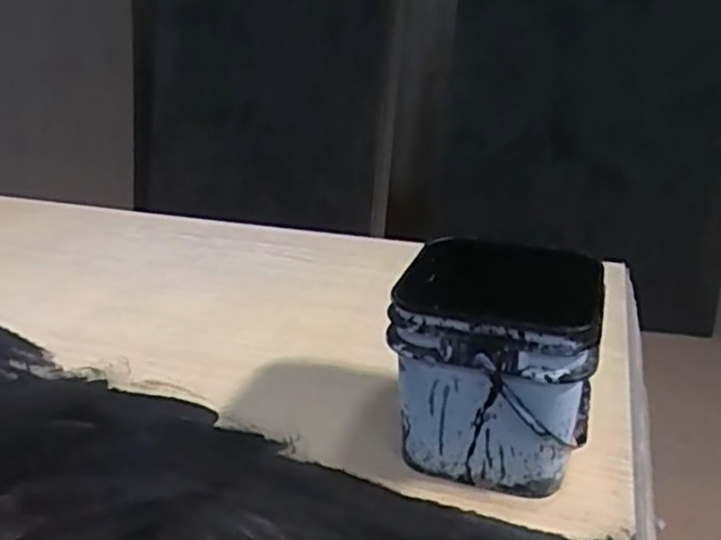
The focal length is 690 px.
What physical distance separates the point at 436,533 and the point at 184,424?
1.096ft

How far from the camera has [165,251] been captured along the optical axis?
51.57 inches

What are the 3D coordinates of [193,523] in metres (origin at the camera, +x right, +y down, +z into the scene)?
(-0.165, 0.251, 0.686)

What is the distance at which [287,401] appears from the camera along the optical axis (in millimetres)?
856

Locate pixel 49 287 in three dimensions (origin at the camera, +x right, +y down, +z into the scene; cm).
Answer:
(-52.1, 2.9, 116.0)

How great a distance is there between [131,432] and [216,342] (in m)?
0.222

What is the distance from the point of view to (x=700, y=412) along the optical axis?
2263 mm

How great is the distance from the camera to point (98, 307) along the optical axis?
109.4cm

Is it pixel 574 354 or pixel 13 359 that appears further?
pixel 13 359

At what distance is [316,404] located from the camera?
2.791ft

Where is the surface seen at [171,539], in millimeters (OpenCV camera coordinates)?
(-183, 261, 669)

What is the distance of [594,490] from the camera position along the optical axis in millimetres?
715

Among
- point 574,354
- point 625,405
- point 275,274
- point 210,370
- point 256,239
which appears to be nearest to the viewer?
point 574,354

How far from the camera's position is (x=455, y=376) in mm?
676

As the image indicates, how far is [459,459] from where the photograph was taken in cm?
71.9

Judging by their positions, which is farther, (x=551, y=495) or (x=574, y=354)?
(x=551, y=495)

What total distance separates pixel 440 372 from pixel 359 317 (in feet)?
1.219

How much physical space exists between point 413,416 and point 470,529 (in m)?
0.123

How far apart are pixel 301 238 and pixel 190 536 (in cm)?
73.6

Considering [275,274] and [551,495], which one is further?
[275,274]

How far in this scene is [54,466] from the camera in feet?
2.469

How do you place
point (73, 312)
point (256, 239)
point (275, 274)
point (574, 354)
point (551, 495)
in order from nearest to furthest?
1. point (574, 354)
2. point (551, 495)
3. point (73, 312)
4. point (275, 274)
5. point (256, 239)

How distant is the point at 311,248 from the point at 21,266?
1.708 feet
